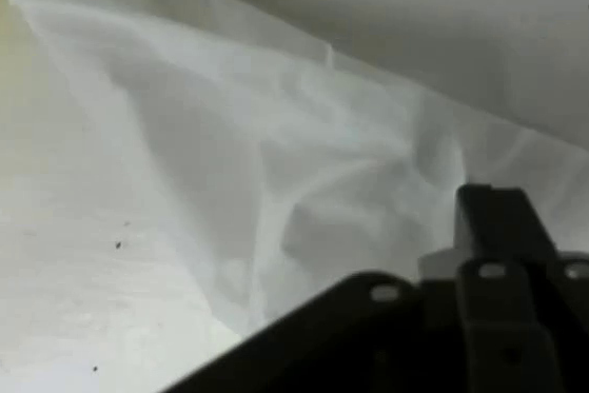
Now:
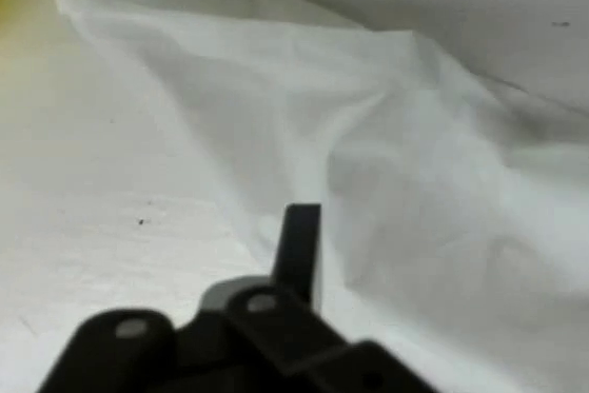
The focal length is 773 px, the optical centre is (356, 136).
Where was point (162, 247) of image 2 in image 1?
[143, 272]
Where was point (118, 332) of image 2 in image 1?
on the gripper
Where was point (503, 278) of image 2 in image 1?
hidden
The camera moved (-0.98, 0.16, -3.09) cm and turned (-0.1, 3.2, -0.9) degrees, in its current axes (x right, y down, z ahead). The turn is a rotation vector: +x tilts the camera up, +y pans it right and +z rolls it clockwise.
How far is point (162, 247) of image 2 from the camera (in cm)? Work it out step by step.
Same point in image 1: (143, 272)
Lens distortion: small
With the camera's turn undone = (143, 272) rotated by (0.1, -3.2, 0.9) degrees = (94, 269)
Parallax in x = 94 - 162 = -68 px
Pixels from centre = 94 - 356 = -262 px
Depth = (focal length × move right - pixels from centre × move ahead) / parallax = (773 × (-0.98) - (-262) × (-3.09)) / (-68) = (-757.54 - 809.58) / (-68) = -1567.12 / (-68) = 23.0 cm
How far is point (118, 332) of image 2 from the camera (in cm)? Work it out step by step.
Same point in image 1: it moves with the camera, so can't triangulate
Estimated depth ≈ 11.0 cm
